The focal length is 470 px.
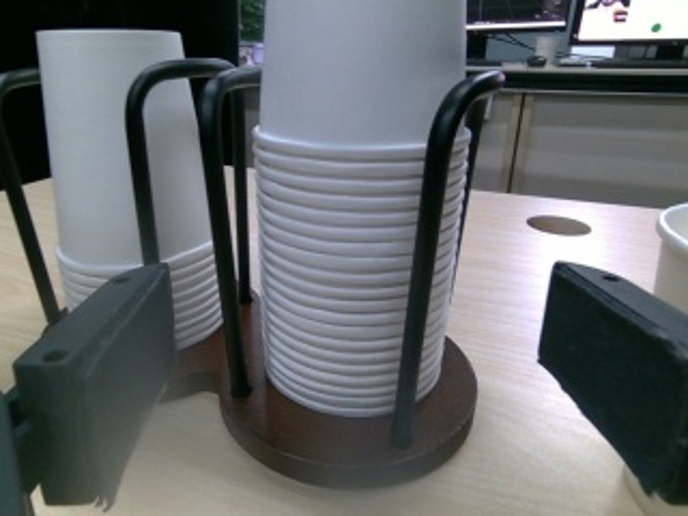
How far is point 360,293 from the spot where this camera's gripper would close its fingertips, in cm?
3.8

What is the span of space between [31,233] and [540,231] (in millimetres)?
357

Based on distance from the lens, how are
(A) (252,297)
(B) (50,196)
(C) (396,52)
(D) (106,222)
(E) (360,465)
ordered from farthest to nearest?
(B) (50,196)
(A) (252,297)
(D) (106,222)
(E) (360,465)
(C) (396,52)

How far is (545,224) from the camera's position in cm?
40.4

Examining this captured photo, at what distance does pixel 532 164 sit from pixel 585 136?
0.167 meters

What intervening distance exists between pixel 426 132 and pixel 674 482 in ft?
0.332

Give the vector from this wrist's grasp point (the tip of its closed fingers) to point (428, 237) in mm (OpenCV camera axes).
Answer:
(20, -12, 15)

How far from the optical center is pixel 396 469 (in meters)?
0.156

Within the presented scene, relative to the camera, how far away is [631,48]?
1.626m

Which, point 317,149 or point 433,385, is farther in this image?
point 433,385

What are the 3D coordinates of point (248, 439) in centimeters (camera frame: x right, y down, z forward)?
(-3.4, 6.5, 16.5)

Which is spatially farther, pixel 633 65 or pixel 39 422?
pixel 633 65

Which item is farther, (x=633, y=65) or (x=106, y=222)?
(x=633, y=65)

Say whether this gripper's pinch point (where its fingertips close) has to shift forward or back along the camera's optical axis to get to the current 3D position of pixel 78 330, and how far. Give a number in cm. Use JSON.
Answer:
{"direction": "back", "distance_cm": 4.5}

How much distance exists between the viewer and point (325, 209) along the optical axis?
0.140 meters

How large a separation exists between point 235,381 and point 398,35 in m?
0.132

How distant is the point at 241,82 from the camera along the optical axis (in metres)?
0.155

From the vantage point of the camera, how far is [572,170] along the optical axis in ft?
4.926

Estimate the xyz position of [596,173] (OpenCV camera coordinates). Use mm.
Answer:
(777, -262, 1480)

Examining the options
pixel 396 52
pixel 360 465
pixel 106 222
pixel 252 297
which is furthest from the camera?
pixel 252 297

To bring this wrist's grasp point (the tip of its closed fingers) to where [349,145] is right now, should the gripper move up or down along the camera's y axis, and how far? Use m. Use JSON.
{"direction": "up", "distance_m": 0.038}

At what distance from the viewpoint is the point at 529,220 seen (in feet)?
1.365

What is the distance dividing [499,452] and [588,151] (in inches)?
59.62

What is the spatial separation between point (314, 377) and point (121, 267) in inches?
3.54

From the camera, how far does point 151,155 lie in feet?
0.578

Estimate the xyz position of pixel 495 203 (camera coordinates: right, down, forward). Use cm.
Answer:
(14.6, -5.3, 46.1)

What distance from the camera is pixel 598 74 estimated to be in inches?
49.10
